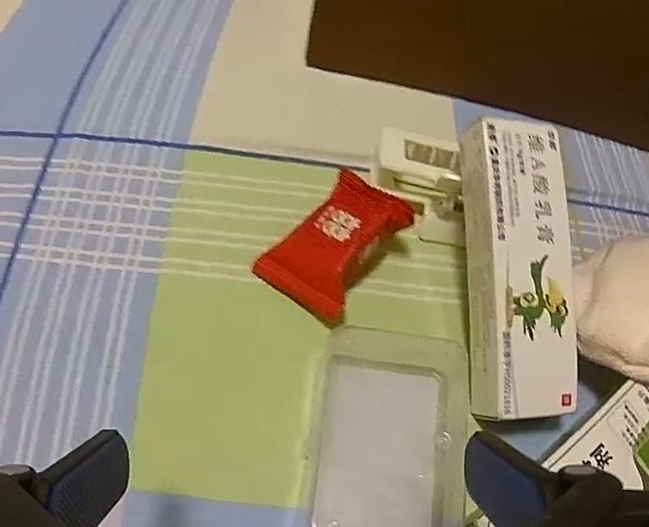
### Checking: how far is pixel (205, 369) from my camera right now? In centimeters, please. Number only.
23.5

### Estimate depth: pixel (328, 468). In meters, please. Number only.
0.221

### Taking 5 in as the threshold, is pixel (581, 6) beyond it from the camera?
yes

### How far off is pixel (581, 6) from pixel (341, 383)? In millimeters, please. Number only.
230

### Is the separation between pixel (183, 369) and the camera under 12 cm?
no

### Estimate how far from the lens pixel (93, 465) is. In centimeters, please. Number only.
11.2

